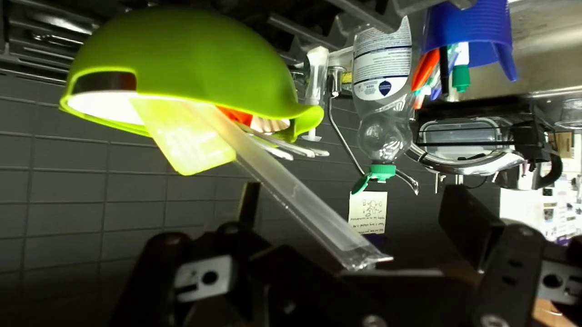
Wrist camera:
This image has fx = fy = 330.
Give me the range from the camera to pixel x=550, y=127. Answer in millimeters. Digits only. -> 888
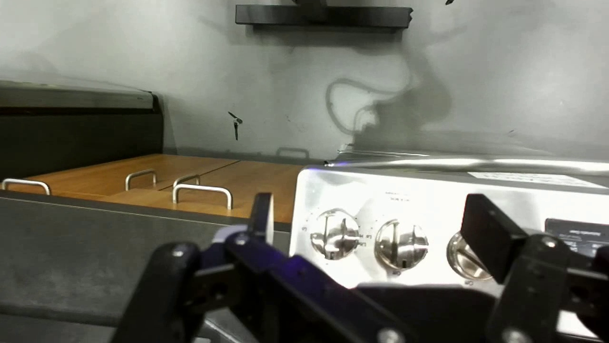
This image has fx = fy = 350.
Give me the range from the camera to pixel x=156, y=243. Answer in millimeters. Digits only. -> 493
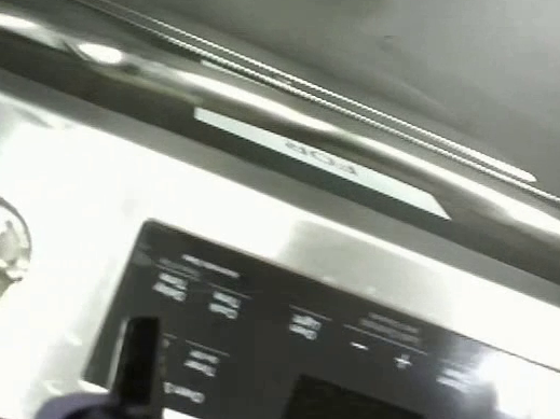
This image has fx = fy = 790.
Give me the range from the camera to pixel x=269, y=12. Answer in millimeters. Digits only. -> 448
